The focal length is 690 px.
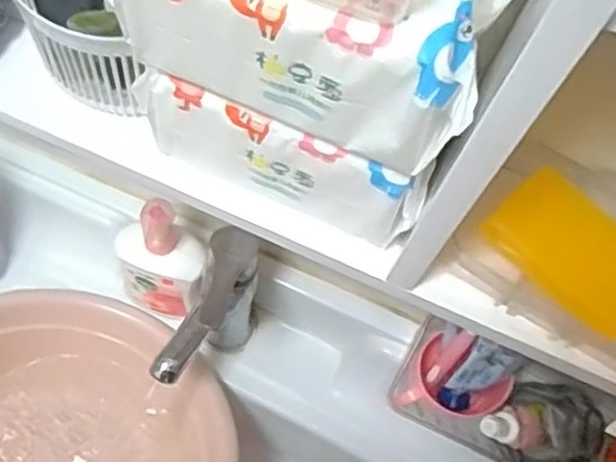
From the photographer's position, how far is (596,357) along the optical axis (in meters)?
0.41

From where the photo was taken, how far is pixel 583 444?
64.5 centimetres

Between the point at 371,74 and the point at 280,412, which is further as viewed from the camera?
the point at 280,412

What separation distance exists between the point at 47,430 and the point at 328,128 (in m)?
0.58

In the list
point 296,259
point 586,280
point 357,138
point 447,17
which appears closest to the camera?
point 447,17

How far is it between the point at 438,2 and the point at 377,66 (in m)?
0.03

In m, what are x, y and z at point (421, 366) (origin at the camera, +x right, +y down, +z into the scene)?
(0.096, 0.121, 0.643)

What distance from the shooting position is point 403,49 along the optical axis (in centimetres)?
28.0

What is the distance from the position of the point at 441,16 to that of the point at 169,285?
467 mm

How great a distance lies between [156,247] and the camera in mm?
628

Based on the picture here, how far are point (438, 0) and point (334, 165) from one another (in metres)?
0.11

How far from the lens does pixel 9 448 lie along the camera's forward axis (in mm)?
711

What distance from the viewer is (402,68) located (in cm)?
28.5

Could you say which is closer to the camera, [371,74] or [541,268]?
[371,74]

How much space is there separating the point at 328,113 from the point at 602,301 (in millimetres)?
187

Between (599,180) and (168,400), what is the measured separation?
501 mm

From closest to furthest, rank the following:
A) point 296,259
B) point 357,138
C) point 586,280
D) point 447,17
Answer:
1. point 447,17
2. point 357,138
3. point 586,280
4. point 296,259

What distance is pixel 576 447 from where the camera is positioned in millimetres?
649

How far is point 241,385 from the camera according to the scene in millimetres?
769

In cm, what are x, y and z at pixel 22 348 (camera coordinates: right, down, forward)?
(-32.1, 13.3, 73.2)

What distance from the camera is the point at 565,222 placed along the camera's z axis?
0.41m

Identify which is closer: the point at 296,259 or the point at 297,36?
the point at 297,36

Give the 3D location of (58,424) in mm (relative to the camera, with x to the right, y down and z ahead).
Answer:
(-287, 225, 752)
